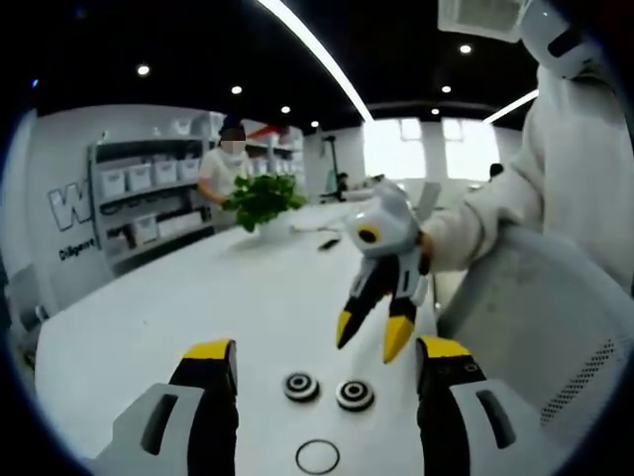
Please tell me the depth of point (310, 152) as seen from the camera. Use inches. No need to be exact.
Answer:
The depth is 198 in.
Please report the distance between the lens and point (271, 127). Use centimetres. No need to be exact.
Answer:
Roughly 367 cm.
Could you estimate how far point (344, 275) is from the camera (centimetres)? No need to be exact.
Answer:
Roughly 53 cm.
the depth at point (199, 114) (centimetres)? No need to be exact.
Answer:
I'd say 240 cm.
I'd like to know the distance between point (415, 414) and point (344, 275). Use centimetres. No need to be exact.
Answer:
Close to 39 cm.
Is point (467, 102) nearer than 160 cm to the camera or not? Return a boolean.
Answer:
False
